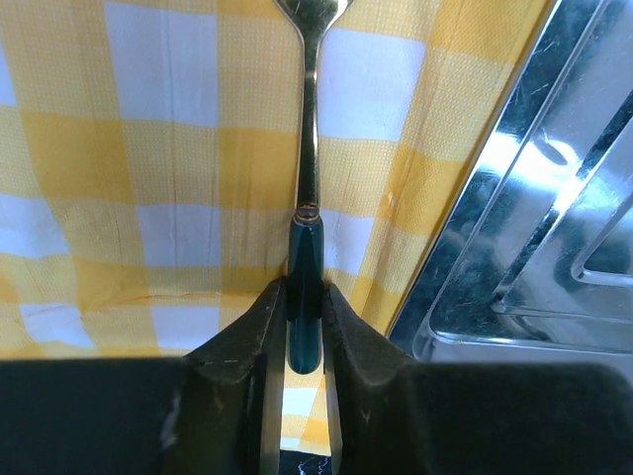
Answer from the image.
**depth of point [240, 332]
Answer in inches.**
3.6 in

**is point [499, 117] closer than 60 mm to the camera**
No

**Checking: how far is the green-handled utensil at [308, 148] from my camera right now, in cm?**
10.6 cm

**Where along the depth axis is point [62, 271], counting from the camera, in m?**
0.131 m

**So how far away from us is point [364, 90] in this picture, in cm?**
9.7 cm

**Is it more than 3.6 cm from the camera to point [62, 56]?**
Yes

